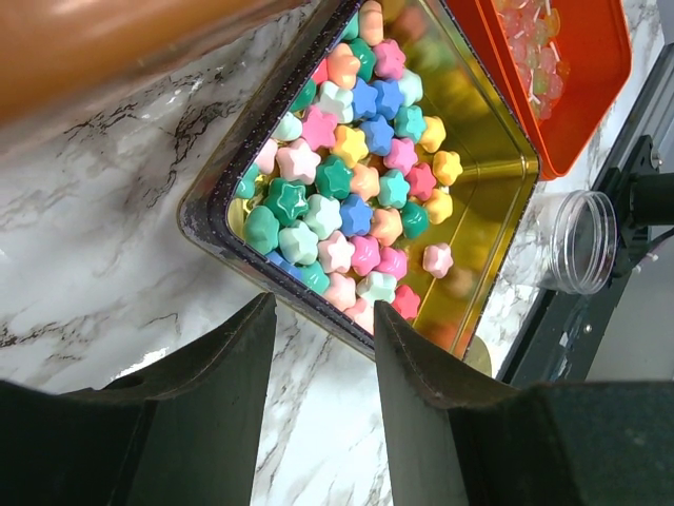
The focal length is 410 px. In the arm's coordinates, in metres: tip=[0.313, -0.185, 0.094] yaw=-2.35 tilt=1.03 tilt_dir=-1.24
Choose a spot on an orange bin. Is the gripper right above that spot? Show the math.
Orange bin: at (593, 39)
Going straight down, the gripper lands at: (238, 294)
Offset right in the image ≈ 0.319 m
Offset up in the image ≈ 0.214 m
Image right, in the arm's axes = (cos(yaw), sin(yaw)) = (cos(-2.35), sin(-2.35)) = (-0.703, -0.711)
Image up, in the arm's axes = (-sin(yaw), cos(yaw)) = (0.711, -0.703)
Move = offset right × image right + offset up × image up = 0.319 × (-0.703, -0.711) + 0.214 × (0.711, -0.703) = (-0.072, -0.377) m
Goal = tip + move = (0.313, -0.185) + (-0.072, -0.377) = (0.241, -0.562) m
Length of the move = √((-0.072)² + (-0.377)²) = 0.384 m
Lined up (within 0.02 m)? 0.384 ≥ 0.02, so no
